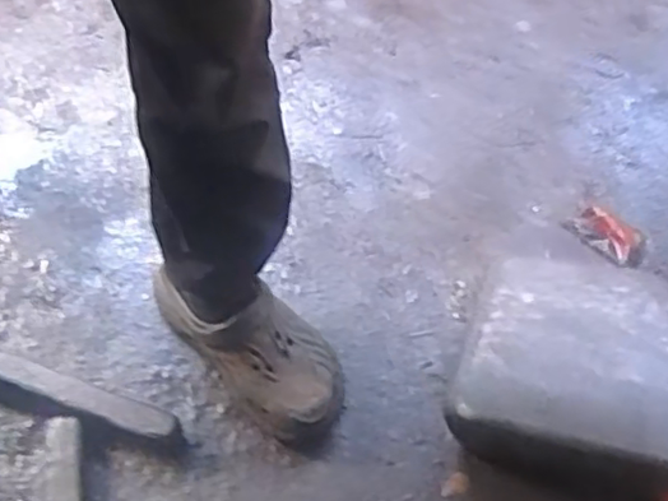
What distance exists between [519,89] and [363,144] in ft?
0.793

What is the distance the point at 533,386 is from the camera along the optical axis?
0.753m

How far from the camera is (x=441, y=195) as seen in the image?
1027 millimetres

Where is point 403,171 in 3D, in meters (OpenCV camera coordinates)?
(0.090, -0.104, 1.044)

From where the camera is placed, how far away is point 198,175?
0.683m

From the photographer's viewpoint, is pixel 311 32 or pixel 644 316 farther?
pixel 311 32

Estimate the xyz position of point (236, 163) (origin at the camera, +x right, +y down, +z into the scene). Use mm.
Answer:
(-82, -73, 654)

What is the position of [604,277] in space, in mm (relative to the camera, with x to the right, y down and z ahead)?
(269, 27, 807)

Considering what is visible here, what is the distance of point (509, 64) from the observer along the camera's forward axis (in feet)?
3.753

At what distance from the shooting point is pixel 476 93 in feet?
3.676

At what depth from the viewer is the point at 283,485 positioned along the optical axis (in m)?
0.815

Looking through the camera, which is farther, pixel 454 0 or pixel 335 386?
pixel 454 0

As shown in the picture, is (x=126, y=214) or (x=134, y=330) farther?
(x=126, y=214)

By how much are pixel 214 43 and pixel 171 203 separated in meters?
0.240

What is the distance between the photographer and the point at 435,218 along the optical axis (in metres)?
1.006

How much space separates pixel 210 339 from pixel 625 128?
645 millimetres

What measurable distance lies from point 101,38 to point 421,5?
1.578 feet

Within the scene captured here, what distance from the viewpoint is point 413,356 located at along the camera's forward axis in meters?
0.904

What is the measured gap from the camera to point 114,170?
3.308 ft

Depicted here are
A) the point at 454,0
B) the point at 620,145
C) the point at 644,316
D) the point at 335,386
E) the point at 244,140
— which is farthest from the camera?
the point at 454,0

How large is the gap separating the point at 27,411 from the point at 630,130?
2.791 ft

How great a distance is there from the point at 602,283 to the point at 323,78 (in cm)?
50.3

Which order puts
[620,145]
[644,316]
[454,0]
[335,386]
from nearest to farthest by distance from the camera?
[644,316], [335,386], [620,145], [454,0]
